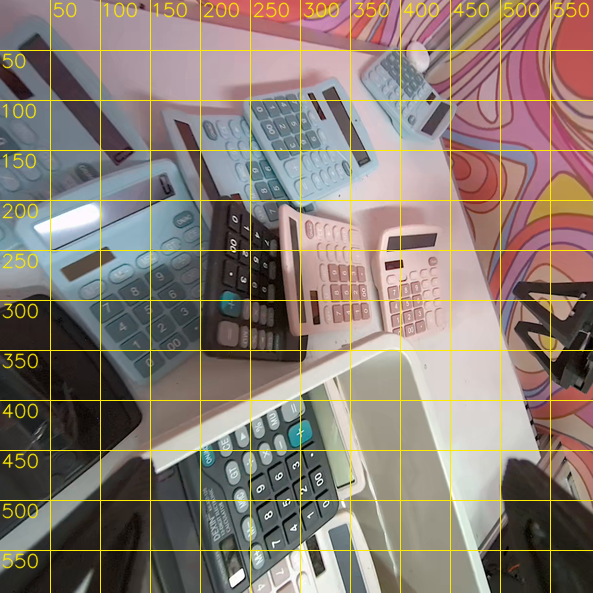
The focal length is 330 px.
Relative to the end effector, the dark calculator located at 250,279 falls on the left.
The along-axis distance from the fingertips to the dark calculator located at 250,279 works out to 8 in.
